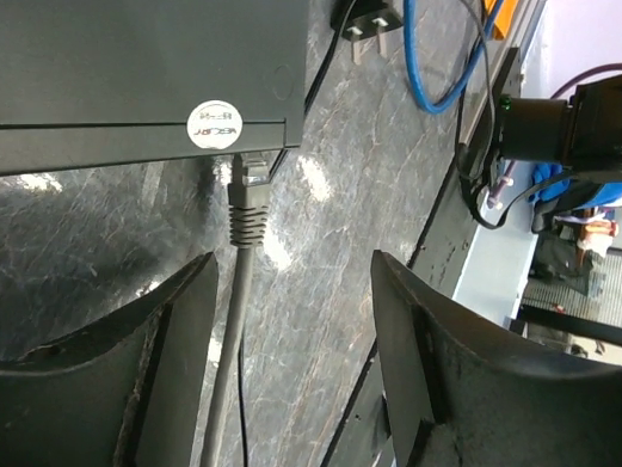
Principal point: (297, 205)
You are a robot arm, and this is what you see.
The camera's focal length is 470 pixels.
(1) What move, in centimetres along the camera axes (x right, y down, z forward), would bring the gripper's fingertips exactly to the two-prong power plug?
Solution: (3.4, -9.9, 5.2)
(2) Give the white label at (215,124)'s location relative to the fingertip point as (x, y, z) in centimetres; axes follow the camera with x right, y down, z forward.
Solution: (-2.0, -4.0, -2.5)
